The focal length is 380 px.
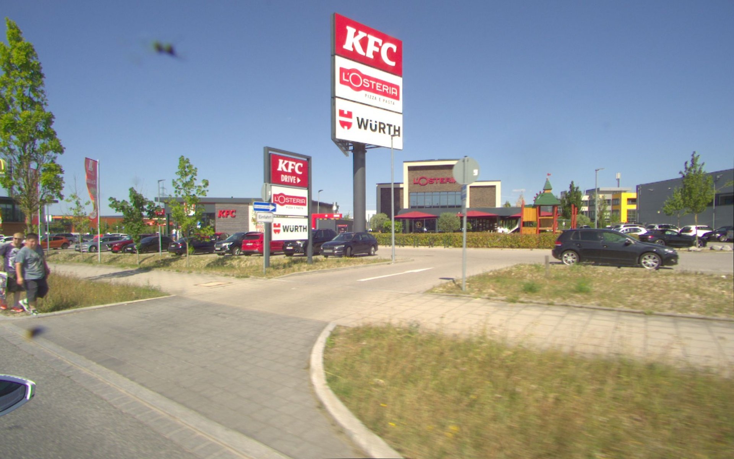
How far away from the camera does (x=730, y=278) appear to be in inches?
439

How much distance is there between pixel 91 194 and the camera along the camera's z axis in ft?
78.8

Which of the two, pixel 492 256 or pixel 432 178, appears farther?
pixel 432 178

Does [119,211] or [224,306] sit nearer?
[224,306]

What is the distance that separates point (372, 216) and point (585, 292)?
32525 mm

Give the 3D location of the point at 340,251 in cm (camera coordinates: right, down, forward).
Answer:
(-151, 80, 2105)

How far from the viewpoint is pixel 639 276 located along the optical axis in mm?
11888

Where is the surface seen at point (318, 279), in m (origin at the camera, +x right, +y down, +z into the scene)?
(-1.49, 1.24, 11.40)

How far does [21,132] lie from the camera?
33.8ft

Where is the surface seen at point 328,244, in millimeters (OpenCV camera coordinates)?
(-2199, 419, 21372)

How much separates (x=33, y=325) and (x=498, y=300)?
8413 millimetres

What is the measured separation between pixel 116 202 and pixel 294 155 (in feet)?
49.9

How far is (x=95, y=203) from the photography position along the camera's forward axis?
24.0 m

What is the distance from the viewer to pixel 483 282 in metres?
9.64

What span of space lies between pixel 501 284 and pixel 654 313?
3.65 metres

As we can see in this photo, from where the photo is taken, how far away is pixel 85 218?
27751 mm

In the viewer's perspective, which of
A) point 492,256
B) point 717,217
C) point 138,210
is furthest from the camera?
point 717,217

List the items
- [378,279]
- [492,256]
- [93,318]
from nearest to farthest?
[93,318] → [378,279] → [492,256]

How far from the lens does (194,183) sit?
68.5 feet

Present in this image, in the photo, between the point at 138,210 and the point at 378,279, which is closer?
the point at 378,279

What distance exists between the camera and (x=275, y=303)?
7872 mm

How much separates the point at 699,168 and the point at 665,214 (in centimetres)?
2755

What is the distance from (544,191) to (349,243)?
1705 cm
